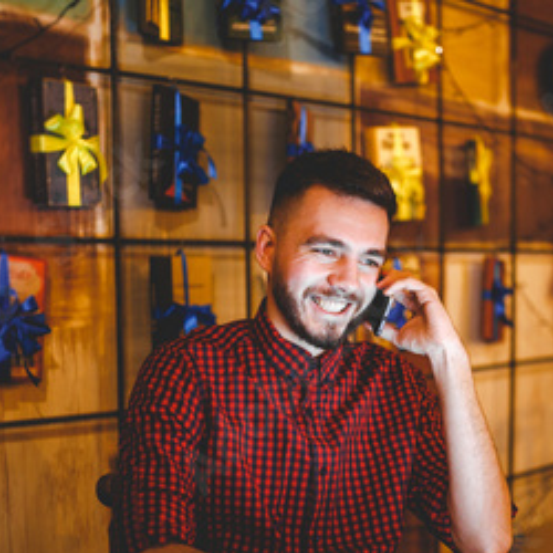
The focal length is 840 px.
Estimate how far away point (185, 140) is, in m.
2.26
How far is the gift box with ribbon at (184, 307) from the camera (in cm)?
231.2
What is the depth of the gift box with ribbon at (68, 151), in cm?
204.7
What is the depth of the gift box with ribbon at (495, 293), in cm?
330.7
